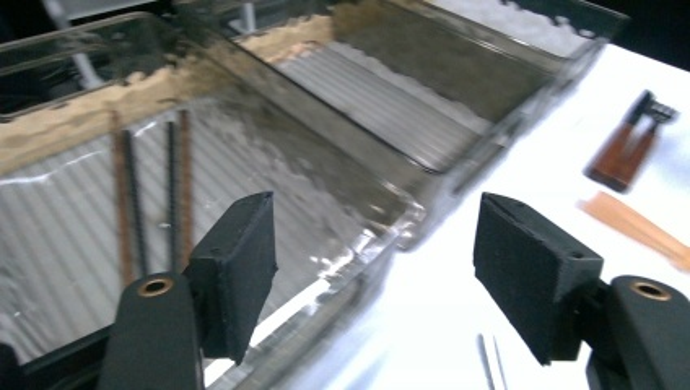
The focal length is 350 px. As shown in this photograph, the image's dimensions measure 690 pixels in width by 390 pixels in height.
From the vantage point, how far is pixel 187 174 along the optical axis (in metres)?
0.257

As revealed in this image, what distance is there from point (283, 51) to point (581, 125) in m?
0.311

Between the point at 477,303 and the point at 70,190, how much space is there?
28.0cm

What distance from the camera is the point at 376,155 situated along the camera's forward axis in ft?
0.636

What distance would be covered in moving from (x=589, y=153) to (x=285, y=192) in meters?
0.273

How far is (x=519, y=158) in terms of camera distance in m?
0.304

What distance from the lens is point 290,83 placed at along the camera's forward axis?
21.9cm

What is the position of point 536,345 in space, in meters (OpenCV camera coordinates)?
(0.041, 0.032, 0.075)

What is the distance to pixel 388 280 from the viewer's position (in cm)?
22.0

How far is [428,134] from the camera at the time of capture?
1.023ft

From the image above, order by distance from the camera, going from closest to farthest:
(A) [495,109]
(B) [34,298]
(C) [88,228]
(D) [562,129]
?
(B) [34,298]
(C) [88,228]
(A) [495,109]
(D) [562,129]

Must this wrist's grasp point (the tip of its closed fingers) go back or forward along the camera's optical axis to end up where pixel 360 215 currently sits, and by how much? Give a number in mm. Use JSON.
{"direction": "forward", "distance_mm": 85}

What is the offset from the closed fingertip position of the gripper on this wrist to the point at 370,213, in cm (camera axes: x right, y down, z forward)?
(0.4, 0.2, 7.6)

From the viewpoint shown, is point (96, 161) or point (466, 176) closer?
point (466, 176)

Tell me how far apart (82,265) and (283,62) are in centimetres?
25.9

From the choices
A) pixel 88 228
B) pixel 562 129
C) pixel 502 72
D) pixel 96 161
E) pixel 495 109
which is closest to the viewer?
pixel 88 228

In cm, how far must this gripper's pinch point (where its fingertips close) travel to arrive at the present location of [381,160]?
8.4

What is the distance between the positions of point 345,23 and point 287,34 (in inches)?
2.48

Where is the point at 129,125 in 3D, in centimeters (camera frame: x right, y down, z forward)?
(-17.6, -5.7, 28.6)

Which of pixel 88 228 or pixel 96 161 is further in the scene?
pixel 96 161

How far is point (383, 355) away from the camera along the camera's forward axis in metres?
0.191

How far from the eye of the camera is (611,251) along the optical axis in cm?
24.8

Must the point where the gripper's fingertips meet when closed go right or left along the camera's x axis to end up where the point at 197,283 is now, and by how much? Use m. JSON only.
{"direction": "left", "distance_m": 0.039}

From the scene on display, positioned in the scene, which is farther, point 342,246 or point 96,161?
point 96,161

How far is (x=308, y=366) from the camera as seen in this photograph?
18.4 cm

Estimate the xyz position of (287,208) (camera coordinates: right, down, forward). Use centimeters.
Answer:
(-4.0, 0.9, 24.5)

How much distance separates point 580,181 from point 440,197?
6.76 inches
